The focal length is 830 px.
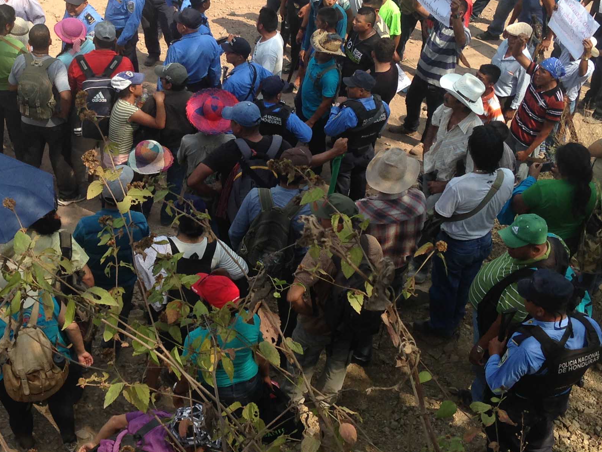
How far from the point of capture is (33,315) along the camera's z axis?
13.6 feet

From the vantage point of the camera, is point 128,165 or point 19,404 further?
point 128,165

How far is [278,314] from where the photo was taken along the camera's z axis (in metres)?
5.24

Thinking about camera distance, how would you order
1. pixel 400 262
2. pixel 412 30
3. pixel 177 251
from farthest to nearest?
pixel 412 30, pixel 400 262, pixel 177 251

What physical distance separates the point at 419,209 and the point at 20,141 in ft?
12.4

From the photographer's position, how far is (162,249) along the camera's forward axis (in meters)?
4.70

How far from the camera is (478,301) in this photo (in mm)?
5583

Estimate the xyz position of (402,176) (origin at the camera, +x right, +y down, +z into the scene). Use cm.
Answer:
(66, -33, 557)

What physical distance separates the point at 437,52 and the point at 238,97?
2.18m

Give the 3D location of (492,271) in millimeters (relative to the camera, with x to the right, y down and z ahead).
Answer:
(1186, 274, 5457)

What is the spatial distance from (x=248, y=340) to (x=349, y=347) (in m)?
1.54

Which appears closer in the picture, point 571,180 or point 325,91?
point 571,180

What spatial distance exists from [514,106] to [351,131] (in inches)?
79.4

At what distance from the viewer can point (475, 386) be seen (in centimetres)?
558

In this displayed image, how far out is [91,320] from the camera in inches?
139

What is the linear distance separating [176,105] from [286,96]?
2936 millimetres

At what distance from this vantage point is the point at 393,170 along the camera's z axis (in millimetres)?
5551

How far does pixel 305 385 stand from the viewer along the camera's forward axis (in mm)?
3075

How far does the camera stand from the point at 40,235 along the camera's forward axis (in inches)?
196

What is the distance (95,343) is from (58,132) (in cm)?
230

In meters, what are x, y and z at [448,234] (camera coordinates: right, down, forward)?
(1.02, 0.05, 6.06)

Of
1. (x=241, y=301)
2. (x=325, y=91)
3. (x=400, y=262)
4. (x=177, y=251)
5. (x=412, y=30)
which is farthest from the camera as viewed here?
(x=412, y=30)
